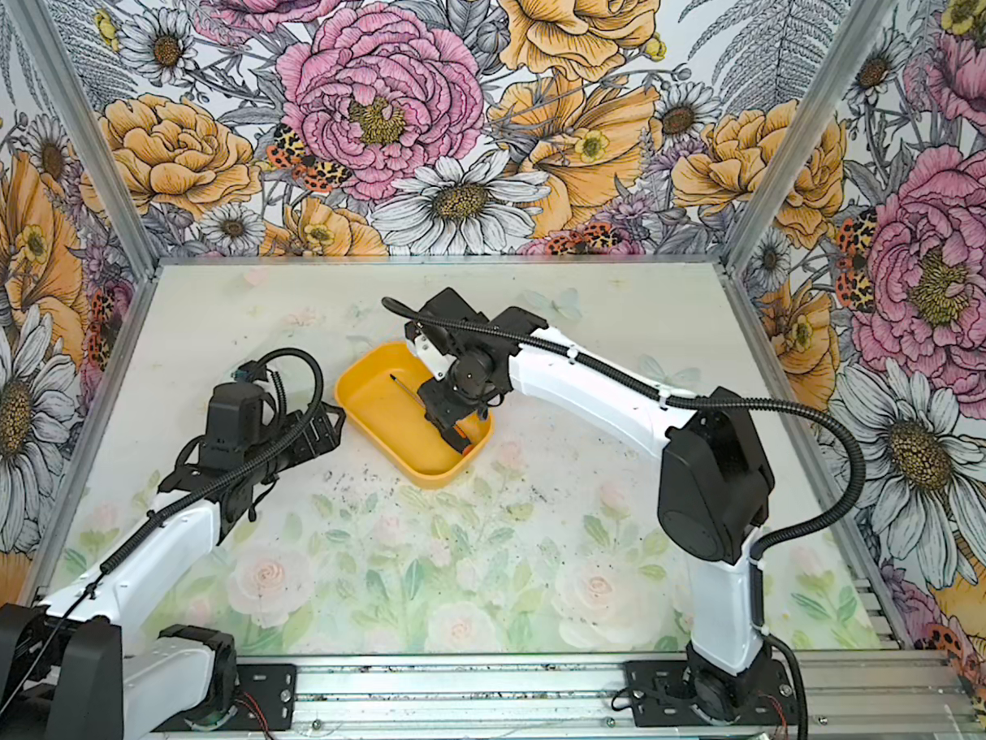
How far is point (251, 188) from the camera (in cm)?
114.9
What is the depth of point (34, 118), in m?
0.923
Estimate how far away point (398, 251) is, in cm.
126.7
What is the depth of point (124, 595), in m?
0.472
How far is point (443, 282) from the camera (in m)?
1.217
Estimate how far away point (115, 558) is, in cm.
50.4
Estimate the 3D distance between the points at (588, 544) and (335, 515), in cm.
36.6
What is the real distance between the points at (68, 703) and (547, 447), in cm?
71.9
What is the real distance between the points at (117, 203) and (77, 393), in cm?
35.3
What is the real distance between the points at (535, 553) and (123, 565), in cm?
56.6
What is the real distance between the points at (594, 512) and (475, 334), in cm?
41.6
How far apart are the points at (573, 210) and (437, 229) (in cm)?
26.7
